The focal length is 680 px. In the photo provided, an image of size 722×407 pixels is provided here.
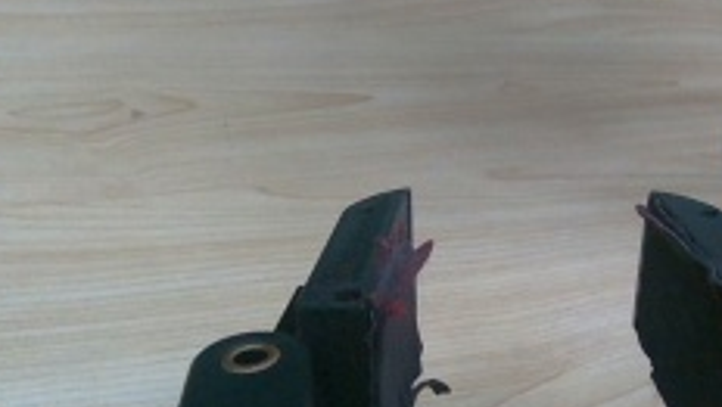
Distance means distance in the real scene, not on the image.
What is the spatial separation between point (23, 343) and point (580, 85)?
26.3 centimetres

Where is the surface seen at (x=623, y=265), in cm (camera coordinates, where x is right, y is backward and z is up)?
(10.1, -24.7, -2.4)

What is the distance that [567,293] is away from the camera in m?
0.234

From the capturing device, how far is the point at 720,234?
84 mm

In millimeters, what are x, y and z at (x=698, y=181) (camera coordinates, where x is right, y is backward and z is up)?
(155, -291, 10)

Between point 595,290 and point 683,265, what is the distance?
161mm

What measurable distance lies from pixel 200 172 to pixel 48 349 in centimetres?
8.1

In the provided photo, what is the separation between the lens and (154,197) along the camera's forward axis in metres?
0.241

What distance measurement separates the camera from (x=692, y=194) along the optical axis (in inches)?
11.20

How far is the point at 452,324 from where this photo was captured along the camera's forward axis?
0.716 feet

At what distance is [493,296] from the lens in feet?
0.748

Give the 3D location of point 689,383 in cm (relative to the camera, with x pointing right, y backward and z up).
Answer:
(4.3, -8.2, -2.4)

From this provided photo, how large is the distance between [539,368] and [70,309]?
141mm

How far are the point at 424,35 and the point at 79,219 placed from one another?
18.8 centimetres

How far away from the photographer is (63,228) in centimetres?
22.7

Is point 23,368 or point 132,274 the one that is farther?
point 132,274

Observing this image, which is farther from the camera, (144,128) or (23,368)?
(144,128)

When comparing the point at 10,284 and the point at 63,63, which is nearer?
the point at 10,284

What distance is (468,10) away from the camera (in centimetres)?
36.8

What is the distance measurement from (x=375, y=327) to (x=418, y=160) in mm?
201

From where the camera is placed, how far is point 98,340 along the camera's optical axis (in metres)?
0.201

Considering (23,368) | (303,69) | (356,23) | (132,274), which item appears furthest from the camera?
(356,23)

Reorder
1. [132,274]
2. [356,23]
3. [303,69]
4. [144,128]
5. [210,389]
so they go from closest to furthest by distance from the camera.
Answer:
1. [210,389]
2. [132,274]
3. [144,128]
4. [303,69]
5. [356,23]
